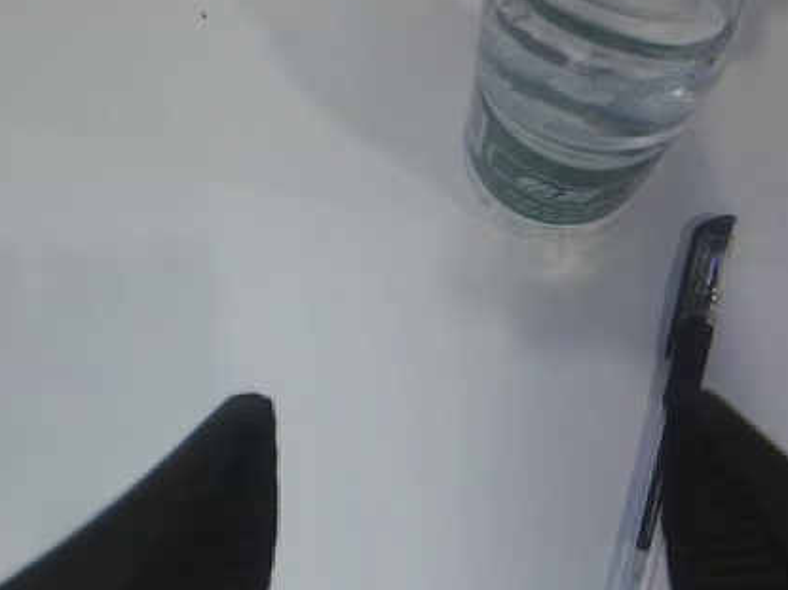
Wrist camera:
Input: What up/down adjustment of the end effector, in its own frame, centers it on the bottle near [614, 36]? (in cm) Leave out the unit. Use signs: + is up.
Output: +3.8
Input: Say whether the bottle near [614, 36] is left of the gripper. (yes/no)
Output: No.
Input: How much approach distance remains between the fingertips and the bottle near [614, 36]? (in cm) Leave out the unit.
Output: 9.0
